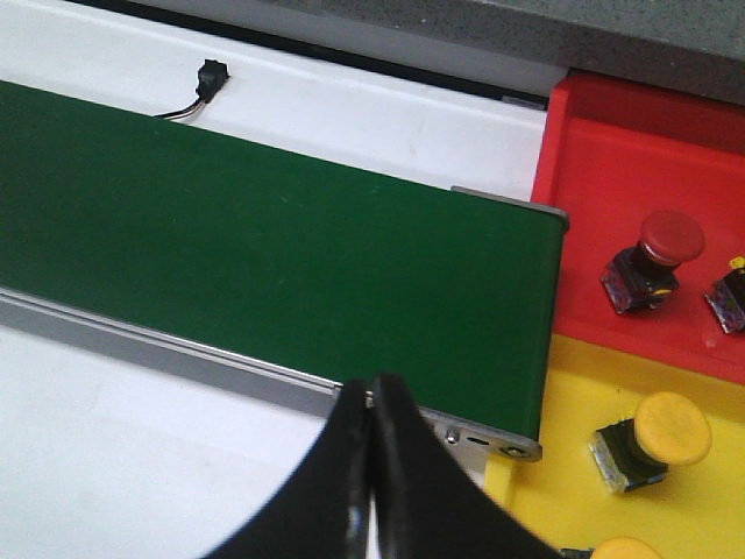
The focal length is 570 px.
### Switching sharp focus from the red button at pixel (x=660, y=254) to the small black connector at pixel (x=211, y=76), should the focus distance move nearer or farther?
Farther

### With view-space z negative in front of the camera, would the red button at pixel (x=660, y=254) or the small black connector at pixel (x=211, y=76) have a z of smaller magnitude? Answer the small black connector at pixel (x=211, y=76) or the red button at pixel (x=660, y=254).
The red button

### Suppose the picture is reflected across a vertical line. Would the red button at pixel (x=660, y=254) then sit to the right or left of the small black connector at pixel (x=211, y=76)?
Left

### If the small black connector at pixel (x=211, y=76) shifted slightly left in the frame, would the horizontal distance between the small black connector at pixel (x=211, y=76) and the yellow button at pixel (x=658, y=437) shrink?
No

### If the left and right halves of the photo were swapped, would the part of the yellow tray at pixel (x=559, y=478) end up in the right half?
No

### In top-left-origin pixel coordinates, is the y of the red button at pixel (x=660, y=254) minus the y of the small black connector at pixel (x=211, y=76) negative or positive?
Positive

